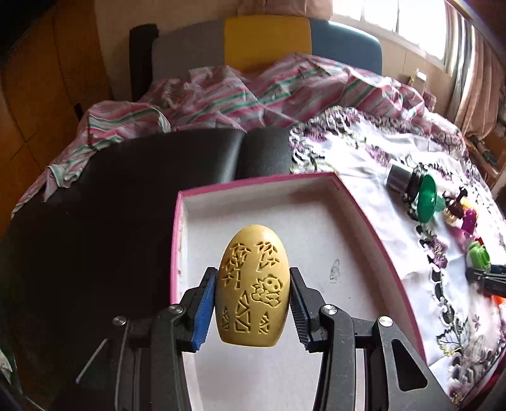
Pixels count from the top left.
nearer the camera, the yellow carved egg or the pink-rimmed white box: the yellow carved egg
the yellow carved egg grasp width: 3.9 cm
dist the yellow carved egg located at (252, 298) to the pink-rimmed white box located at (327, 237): 13.0 cm
